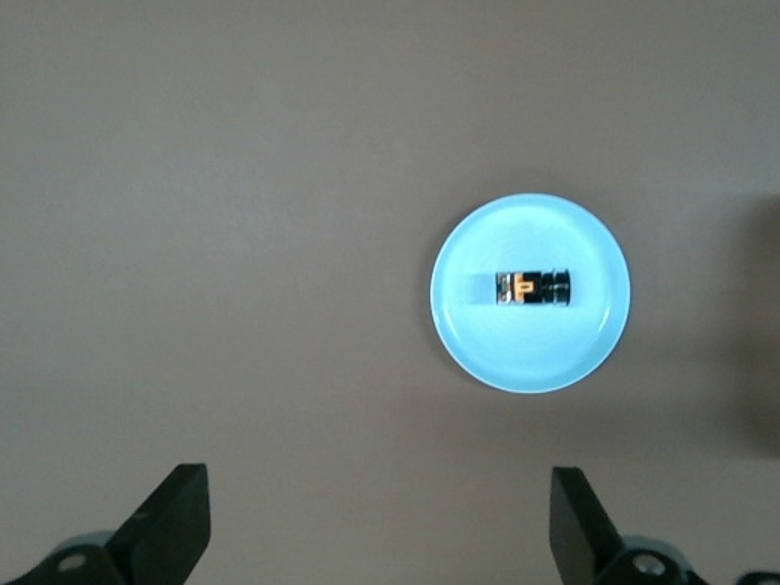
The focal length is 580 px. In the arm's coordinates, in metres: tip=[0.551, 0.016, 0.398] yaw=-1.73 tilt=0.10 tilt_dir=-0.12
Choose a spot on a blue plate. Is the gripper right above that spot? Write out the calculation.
Blue plate: pixel (519, 348)
Spot straight below the gripper: (408, 350)
Offset right in the picture ≈ 0.107 m
Offset up in the picture ≈ 0.000 m
Picture right, in the arm's axes = (cos(yaw), sin(yaw)) = (cos(-1.73), sin(-1.73)) = (-0.159, -0.987)
Picture up, in the arm's axes = (-sin(yaw), cos(yaw)) = (0.987, -0.159)
Move = offset right · picture right + offset up · picture up = 0.107 · (-0.159, -0.987) + 0.000 · (0.987, -0.159) = (-0.017, -0.106) m
Goal = tip + move = (0.551, 0.016) + (-0.017, -0.106) = (0.534, -0.090) m
Distance to move = √((-0.017)² + (-0.106)²) = 0.107 m
Lined up (within 0.02 m)? 0.107 ≥ 0.02, so no
